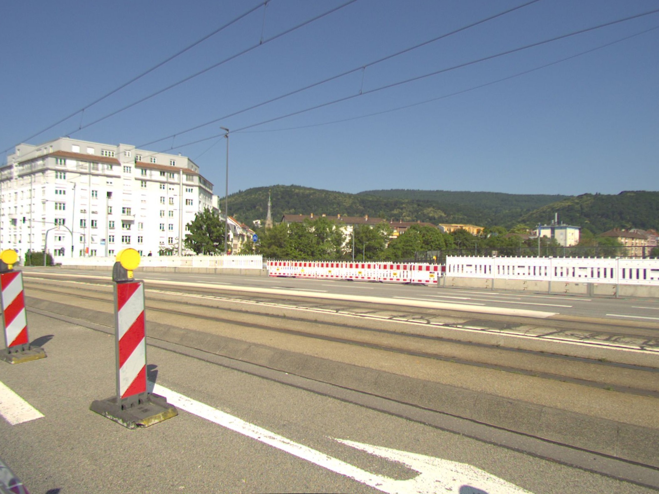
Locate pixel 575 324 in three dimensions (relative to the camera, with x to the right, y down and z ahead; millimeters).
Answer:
(4353, 1335, 7566)

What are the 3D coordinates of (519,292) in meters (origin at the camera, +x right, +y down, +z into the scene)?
(7.87, 1.84, 17.58)

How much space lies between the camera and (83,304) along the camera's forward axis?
31.9 feet

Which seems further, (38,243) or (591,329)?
(38,243)

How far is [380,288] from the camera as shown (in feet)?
61.3

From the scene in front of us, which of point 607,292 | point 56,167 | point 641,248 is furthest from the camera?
point 56,167

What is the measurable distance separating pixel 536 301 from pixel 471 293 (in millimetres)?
3050

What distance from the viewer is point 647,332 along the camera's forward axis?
6967 millimetres

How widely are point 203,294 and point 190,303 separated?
8.25 ft

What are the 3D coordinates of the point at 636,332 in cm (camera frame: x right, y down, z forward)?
(487, 132, 684)

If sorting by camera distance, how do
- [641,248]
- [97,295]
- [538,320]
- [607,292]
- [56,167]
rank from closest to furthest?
[538,320] < [97,295] < [607,292] < [641,248] < [56,167]

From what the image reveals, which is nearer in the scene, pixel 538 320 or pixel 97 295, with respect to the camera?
pixel 538 320

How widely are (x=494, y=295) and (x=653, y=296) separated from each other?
525 centimetres

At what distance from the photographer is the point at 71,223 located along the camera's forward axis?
7470 centimetres

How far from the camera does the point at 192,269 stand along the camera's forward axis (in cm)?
3312

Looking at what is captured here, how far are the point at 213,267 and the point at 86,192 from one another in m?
59.8

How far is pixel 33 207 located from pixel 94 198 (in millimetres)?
11424

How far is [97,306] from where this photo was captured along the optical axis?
370 inches

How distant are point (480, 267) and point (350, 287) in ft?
19.3

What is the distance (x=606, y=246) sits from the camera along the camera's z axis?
22972mm

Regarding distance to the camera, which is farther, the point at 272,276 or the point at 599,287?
the point at 272,276

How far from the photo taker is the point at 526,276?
17.6 meters

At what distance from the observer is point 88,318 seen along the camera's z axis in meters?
8.31
